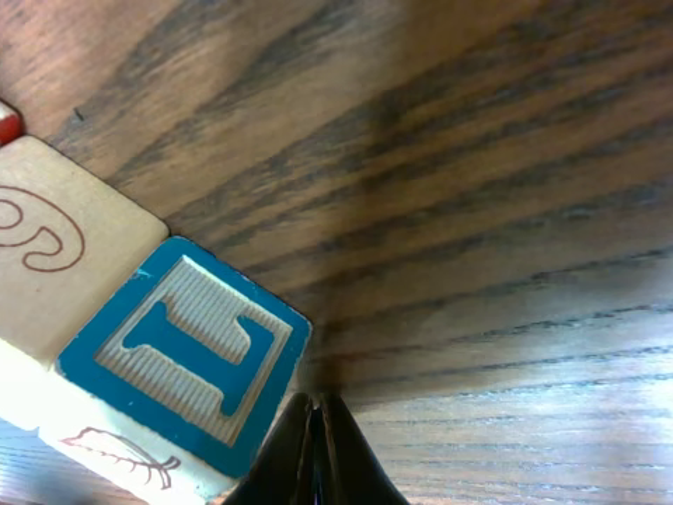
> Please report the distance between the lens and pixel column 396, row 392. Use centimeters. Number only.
8.9
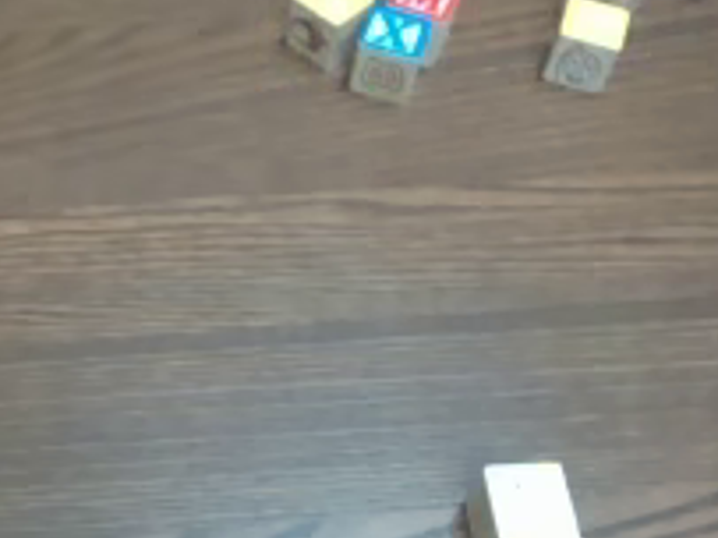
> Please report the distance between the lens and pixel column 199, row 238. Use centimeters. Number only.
51.4
